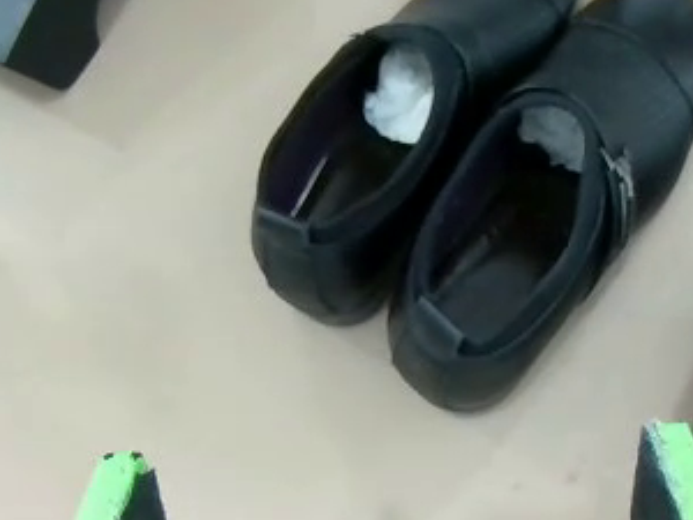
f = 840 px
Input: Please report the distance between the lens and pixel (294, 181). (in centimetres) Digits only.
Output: 39.0
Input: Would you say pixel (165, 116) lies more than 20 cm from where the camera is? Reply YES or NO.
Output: YES
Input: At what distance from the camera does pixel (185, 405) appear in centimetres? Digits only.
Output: 42.4
